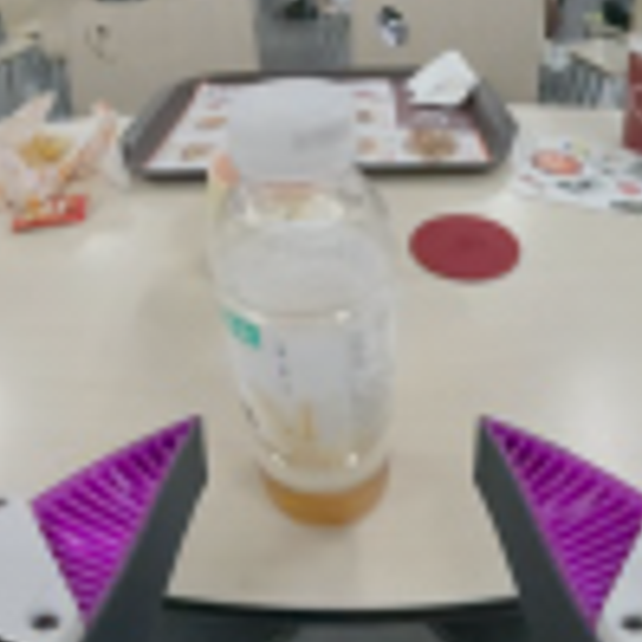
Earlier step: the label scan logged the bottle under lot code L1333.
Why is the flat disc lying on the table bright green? The flat disc on the table is actually dark red, not green.
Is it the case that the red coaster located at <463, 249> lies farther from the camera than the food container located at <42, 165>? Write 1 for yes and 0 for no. 0
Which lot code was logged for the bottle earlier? L1333
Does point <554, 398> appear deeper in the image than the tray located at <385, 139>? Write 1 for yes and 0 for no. 0
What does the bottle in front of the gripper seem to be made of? Clear plastic
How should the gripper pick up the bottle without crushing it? Grip its sides gently, keeping it upright
